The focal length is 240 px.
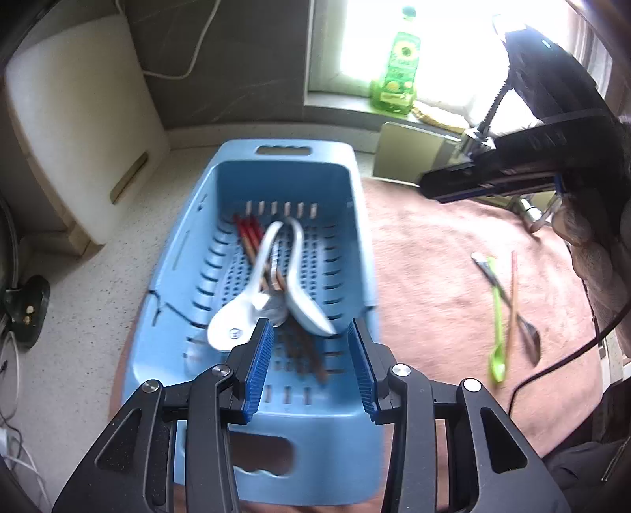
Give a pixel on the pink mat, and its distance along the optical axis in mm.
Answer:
(426, 284), 243 mm

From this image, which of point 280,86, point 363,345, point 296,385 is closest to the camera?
point 363,345

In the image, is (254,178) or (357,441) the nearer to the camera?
(357,441)

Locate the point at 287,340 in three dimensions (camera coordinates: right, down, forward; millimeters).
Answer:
(-23, 74, 221)

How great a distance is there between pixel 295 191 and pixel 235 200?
8.2 cm

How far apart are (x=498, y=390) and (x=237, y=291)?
0.303 m

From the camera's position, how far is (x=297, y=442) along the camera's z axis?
0.115 m

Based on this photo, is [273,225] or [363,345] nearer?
[363,345]

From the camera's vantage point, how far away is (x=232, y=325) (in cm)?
21.3

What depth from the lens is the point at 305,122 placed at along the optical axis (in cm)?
40.8

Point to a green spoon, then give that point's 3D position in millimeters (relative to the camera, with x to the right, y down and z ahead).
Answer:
[497, 320], at (215, 67, 214)

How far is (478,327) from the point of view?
213 mm

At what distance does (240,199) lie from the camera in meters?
0.308

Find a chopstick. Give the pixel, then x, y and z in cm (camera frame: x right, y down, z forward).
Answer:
(514, 299), at (26.6, 4.9, 23.3)

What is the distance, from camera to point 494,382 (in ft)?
0.577

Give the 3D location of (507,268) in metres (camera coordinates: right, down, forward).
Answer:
(0.278, 0.008, 0.262)

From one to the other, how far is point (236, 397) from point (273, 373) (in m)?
0.148

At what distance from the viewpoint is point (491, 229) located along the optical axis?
1.002 ft

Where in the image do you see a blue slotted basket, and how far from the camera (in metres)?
(189,252), 0.220 metres

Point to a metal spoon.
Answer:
(275, 308)

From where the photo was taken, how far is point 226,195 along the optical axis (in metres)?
0.294

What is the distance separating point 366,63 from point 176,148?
456 millimetres
